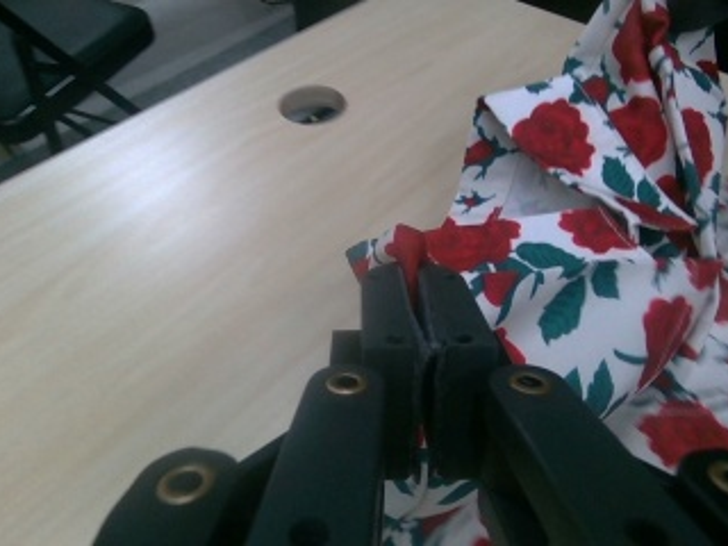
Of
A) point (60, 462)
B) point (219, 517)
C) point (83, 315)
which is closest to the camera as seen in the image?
point (219, 517)

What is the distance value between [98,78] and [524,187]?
84.6 centimetres

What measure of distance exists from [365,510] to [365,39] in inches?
16.98

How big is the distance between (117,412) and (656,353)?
221 mm

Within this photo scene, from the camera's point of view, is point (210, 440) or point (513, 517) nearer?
point (513, 517)

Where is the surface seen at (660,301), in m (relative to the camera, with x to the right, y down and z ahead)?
(0.113, 0.011, 0.187)

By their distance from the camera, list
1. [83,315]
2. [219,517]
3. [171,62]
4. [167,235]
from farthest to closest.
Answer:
[171,62], [167,235], [83,315], [219,517]

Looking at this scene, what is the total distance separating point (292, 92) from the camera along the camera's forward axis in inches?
14.58

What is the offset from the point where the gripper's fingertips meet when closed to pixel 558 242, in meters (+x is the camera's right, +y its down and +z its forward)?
(0.063, -0.019, 0.068)

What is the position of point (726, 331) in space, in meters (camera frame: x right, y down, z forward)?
(0.175, 0.028, 0.238)

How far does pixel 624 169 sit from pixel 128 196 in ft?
0.88

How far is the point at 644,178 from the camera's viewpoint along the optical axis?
0.20 meters

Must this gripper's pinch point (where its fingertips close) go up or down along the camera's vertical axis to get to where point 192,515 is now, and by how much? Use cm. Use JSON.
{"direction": "down", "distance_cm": 1.8}

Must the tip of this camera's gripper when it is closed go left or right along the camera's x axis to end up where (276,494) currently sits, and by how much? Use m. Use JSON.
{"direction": "left", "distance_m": 0.018}

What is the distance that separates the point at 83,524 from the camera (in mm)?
186

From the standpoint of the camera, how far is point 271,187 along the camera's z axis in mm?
304

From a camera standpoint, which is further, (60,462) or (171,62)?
(171,62)

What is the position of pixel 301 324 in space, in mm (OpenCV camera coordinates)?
(-31, 25, 244)

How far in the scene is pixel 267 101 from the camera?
14.23 inches

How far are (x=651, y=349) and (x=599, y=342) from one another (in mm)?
23

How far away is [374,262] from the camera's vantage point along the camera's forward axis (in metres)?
0.13

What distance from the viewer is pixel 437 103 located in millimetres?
362

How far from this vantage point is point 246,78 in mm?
381

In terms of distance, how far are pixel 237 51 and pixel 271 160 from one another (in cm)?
164.4

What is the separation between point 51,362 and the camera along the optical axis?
22.8 cm

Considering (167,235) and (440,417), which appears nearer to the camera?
(440,417)

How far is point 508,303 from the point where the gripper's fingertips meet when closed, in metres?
0.07
